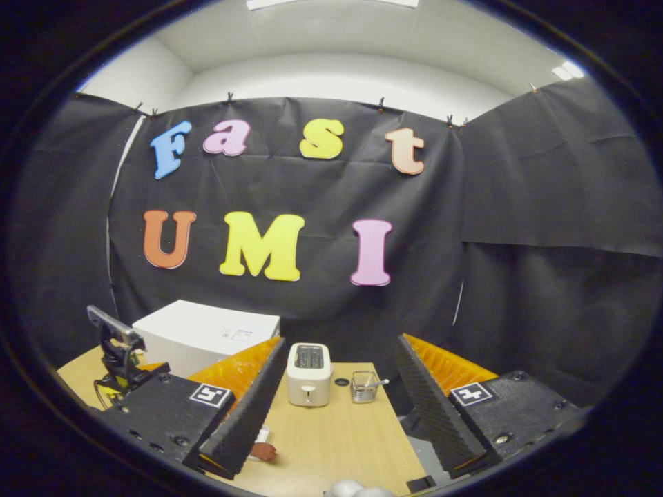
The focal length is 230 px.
(1) Estimate the distance between the camera and point 312,117.
Solution: 93.6 cm
(2) Looking at this photo, what's the depth of point 213,218?
Solution: 89.6 cm
(3) How far does the camera sit from point 368,368?
Solution: 77.8 cm
